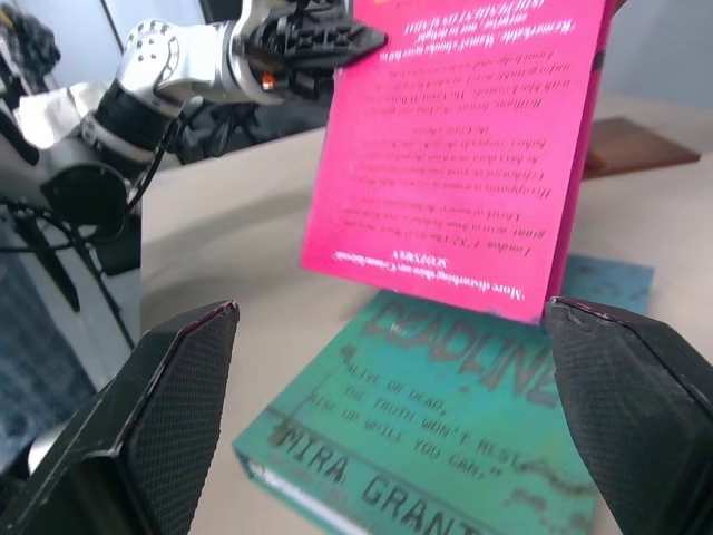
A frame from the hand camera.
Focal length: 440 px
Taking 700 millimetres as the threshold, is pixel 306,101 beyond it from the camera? No.
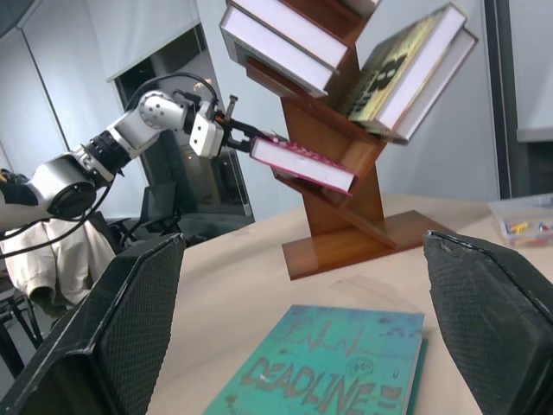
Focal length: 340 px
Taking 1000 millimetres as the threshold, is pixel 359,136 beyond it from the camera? No.
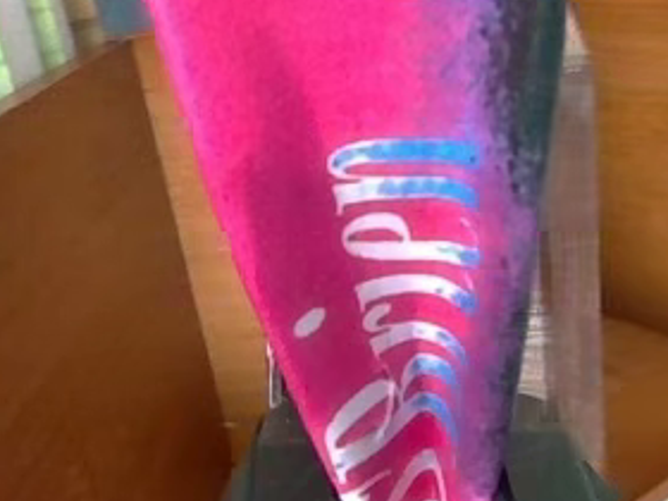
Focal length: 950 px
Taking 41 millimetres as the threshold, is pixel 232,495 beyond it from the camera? Yes.
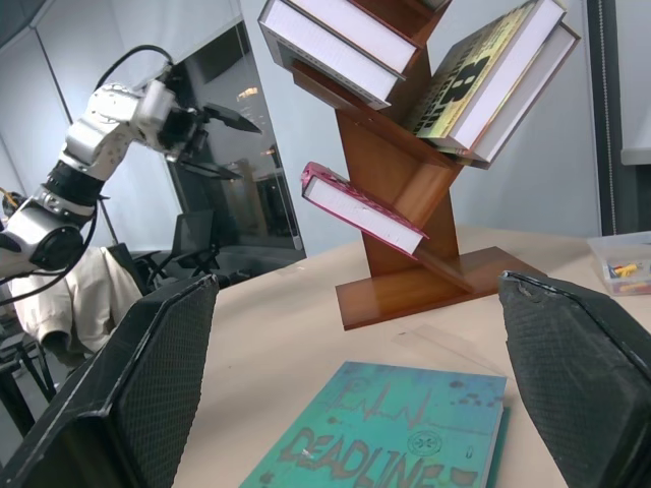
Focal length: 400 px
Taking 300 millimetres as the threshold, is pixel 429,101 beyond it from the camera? Yes.
